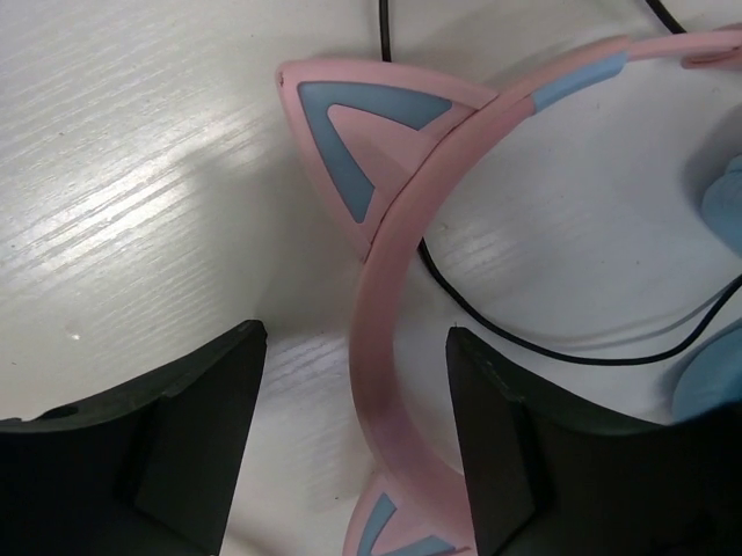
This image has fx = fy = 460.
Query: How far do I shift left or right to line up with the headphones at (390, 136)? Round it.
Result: 1 cm right.
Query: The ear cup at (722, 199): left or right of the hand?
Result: Right.
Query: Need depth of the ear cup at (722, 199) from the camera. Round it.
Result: About 14 cm.
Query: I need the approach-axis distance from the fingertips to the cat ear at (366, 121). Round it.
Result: About 2 cm.
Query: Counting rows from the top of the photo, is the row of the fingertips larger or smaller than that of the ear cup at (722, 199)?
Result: Larger.
